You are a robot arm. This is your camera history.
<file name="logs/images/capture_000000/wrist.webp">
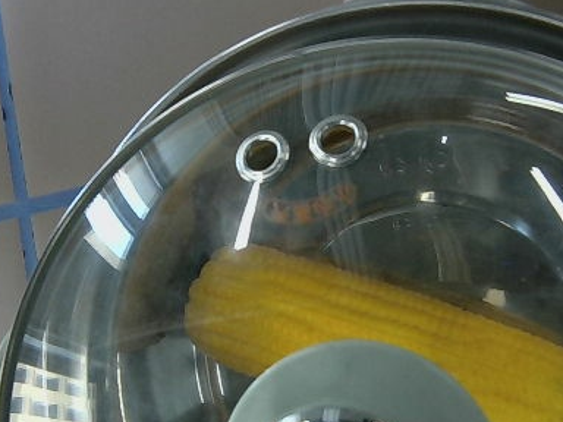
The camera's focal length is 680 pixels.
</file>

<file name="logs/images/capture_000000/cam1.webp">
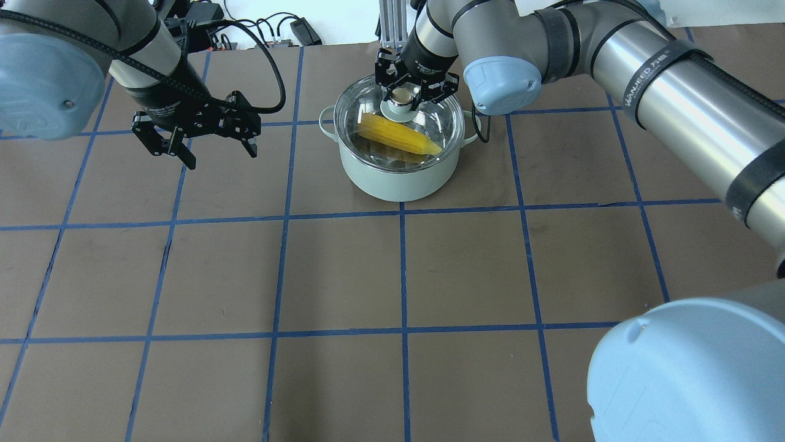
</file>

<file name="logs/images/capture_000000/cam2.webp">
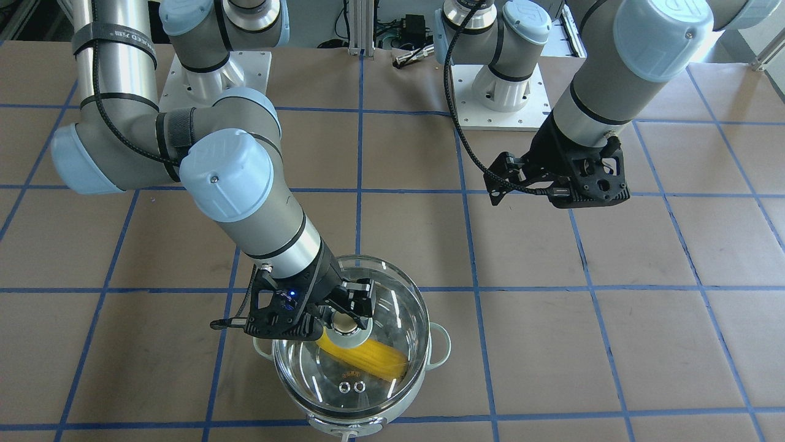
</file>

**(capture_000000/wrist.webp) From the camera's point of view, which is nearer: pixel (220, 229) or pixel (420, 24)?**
The nearer one is pixel (420, 24).

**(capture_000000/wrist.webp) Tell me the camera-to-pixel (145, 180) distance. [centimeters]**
22.6 cm from the camera.

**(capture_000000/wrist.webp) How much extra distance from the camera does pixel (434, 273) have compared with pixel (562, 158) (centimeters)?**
Just about 3.7 cm.

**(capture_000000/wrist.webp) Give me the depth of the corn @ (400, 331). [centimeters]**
Estimated at 23.3 cm.

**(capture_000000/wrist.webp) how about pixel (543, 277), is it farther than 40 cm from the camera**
no

